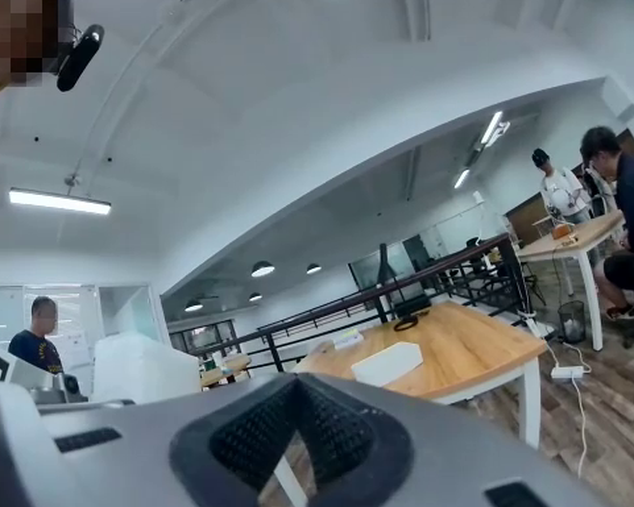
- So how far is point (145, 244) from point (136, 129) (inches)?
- 83.3 in.
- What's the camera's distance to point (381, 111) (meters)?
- 1.879 m.
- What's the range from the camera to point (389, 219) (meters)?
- 7.172 m.
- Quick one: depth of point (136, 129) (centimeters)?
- 176.8 cm.
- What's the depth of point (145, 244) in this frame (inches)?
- 117.6 in.
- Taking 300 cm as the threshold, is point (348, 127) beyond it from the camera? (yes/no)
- No.
